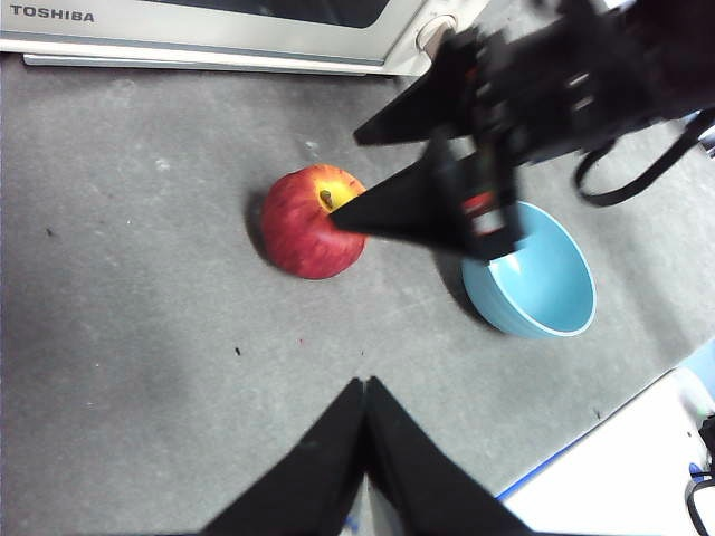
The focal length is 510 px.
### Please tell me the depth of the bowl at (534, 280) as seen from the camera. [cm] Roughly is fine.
47 cm.

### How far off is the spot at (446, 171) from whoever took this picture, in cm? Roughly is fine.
24 cm.

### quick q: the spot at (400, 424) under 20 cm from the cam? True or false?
True.

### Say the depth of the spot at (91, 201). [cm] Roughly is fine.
31 cm.

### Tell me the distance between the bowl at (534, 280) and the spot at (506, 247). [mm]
242 mm.

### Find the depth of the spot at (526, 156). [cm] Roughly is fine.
25 cm.

